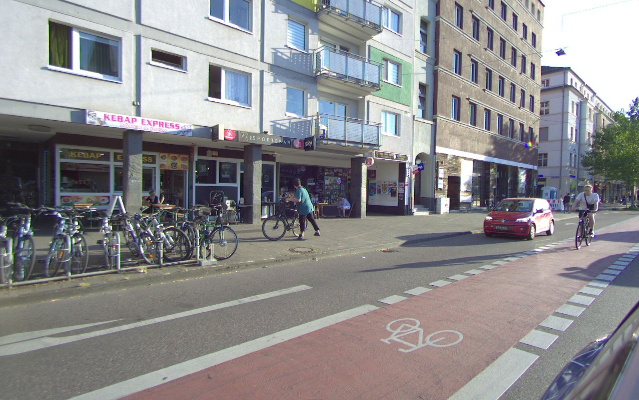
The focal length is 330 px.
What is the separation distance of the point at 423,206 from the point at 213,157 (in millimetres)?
13820

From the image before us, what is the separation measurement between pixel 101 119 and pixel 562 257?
12.8 meters

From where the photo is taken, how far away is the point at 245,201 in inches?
539

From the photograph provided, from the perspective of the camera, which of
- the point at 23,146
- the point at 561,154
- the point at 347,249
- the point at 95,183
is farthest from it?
the point at 561,154

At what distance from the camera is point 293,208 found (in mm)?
10047

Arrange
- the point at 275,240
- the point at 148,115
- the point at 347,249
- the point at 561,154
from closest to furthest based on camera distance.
the point at 347,249
the point at 275,240
the point at 148,115
the point at 561,154

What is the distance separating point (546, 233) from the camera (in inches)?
522

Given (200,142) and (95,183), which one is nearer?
(200,142)

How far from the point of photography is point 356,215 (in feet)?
57.8

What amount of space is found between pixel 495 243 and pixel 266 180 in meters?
10.3

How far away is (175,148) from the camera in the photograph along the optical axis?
537 inches

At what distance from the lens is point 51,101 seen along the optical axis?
29.6 feet

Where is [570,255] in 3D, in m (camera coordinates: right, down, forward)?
(6.33, 1.41, 8.19)

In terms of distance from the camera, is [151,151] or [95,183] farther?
[95,183]

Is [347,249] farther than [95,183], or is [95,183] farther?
[95,183]

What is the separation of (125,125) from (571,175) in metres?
51.8

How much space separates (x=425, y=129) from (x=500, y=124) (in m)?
12.3

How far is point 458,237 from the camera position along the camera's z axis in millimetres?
11868

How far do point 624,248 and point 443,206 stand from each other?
40.4 feet

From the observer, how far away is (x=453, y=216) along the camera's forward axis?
19236 mm

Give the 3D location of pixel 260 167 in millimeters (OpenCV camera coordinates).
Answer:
(-2653, -1343, 16126)

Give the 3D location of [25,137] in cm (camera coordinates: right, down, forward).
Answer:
(-1093, -212, 1248)

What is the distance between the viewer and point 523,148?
104ft
